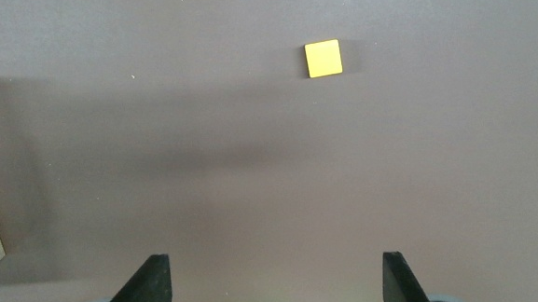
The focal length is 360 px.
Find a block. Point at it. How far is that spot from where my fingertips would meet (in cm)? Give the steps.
Where the fingertips would meet: pixel (276, 258), depth ≈ 16.4 cm
Block: pixel (324, 61), depth ≈ 55.4 cm
Forward = object depth - fingertip depth = 55.4 - 16.4 = 39.0 cm
Right of the fingertips ≈ 4.6 cm
Down from the fingertips ≈ -16.1 cm
Distance = sqrt(forward^2 + right^2 + down^2) = sqrt(39.0^2 + 4.6^2 + (-16.1)^2) = 42.4 cm
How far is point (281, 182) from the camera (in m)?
0.64
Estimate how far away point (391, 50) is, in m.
0.58
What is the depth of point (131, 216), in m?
0.66
